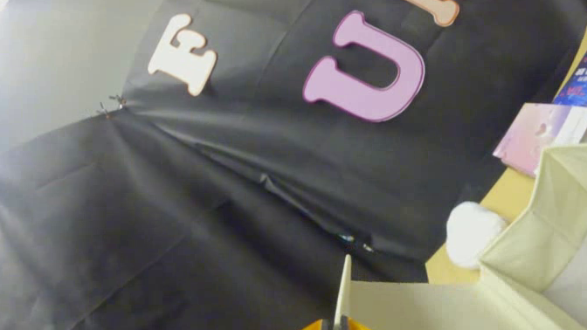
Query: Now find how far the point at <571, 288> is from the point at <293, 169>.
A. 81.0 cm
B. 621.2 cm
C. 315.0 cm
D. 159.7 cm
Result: A. 81.0 cm
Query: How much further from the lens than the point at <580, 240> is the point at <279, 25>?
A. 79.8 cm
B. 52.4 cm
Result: B. 52.4 cm
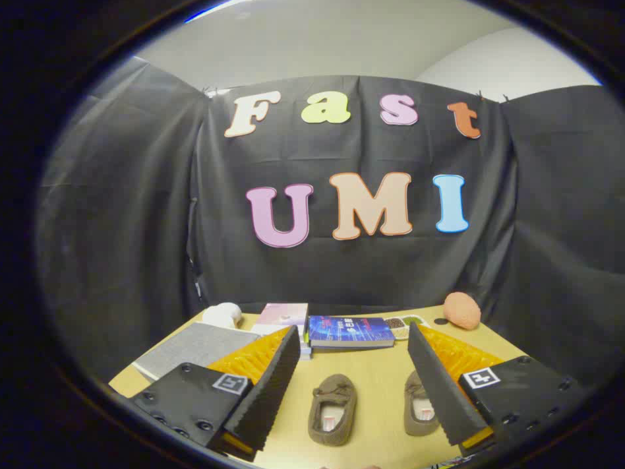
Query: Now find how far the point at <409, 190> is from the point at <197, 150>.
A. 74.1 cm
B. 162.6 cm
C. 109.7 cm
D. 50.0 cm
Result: C. 109.7 cm
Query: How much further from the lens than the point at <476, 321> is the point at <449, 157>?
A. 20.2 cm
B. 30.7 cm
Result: B. 30.7 cm
